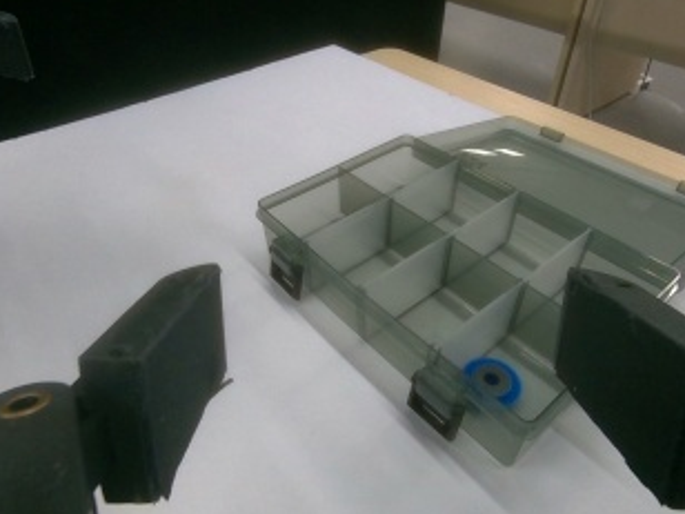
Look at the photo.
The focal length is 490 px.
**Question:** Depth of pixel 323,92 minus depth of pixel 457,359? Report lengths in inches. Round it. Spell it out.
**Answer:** Eleven inches

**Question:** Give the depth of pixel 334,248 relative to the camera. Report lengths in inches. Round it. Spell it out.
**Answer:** Eleven inches

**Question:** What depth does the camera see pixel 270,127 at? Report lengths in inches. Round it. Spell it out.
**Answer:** Eighteen inches

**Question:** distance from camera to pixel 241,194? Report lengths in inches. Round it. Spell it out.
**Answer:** Fifteen inches

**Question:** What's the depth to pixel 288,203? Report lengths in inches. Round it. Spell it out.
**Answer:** Twelve inches

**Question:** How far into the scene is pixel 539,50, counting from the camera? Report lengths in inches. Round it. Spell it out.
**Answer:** Ninety-four inches

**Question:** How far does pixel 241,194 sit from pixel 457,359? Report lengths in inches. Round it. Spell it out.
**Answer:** Nine inches

